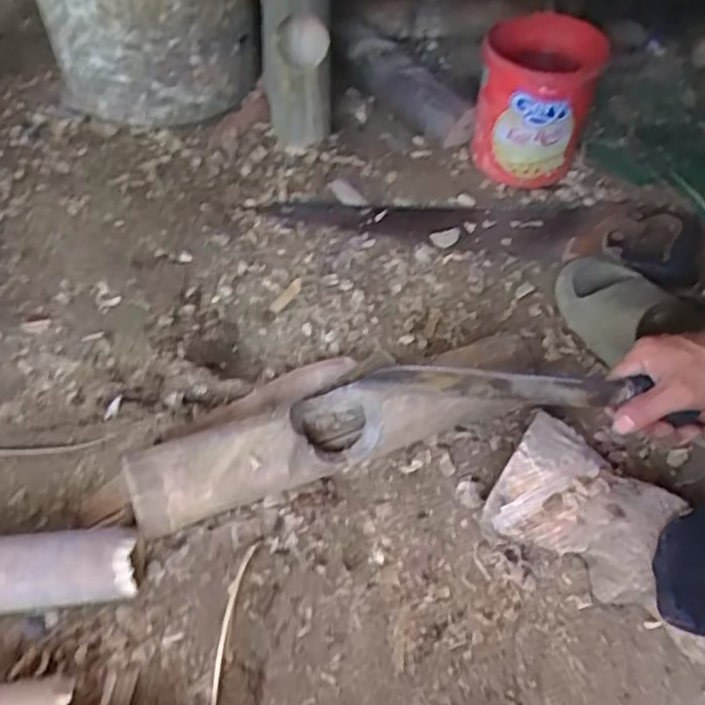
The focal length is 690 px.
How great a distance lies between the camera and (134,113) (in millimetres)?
900

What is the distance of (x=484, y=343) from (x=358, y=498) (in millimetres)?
184

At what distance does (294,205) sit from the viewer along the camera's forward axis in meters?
0.84

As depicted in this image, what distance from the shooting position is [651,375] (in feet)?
1.74

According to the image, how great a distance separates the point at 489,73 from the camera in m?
0.82

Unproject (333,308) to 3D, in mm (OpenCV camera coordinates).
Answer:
(-21, -47, 745)

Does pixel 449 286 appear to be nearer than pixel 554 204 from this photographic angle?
Yes

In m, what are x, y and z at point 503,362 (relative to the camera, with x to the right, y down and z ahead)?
(0.138, 0.009, 0.632)

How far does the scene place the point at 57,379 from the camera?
653mm

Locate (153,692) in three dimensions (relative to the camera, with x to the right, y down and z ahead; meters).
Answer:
(-0.142, 0.243, 0.494)

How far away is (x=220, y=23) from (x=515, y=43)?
352mm

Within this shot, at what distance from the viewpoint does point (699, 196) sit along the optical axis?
2.760 feet

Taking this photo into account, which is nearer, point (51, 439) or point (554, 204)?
point (51, 439)

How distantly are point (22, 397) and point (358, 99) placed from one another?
604 millimetres

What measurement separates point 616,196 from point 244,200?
1.526 ft

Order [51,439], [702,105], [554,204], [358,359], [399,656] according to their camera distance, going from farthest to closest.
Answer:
[702,105] → [554,204] → [358,359] → [51,439] → [399,656]

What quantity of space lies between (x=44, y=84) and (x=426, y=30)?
22.79 inches

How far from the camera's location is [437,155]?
2.966 ft

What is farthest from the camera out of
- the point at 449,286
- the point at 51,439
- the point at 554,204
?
the point at 554,204

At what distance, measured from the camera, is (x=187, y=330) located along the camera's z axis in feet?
2.31

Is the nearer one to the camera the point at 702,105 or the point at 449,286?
the point at 449,286

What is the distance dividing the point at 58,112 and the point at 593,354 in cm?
73.2

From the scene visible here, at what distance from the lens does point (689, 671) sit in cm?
52.7
